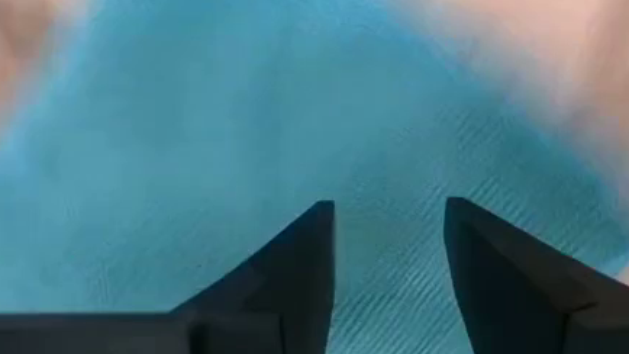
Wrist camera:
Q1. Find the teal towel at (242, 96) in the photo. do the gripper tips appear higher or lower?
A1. lower

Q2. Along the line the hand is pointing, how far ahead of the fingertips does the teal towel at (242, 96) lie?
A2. roughly 0.8 inches

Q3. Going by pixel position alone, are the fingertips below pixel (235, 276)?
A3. no

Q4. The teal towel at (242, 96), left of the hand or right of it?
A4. left

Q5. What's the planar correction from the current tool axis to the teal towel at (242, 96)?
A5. 1.4 inches to the left, then 1.0 inches up

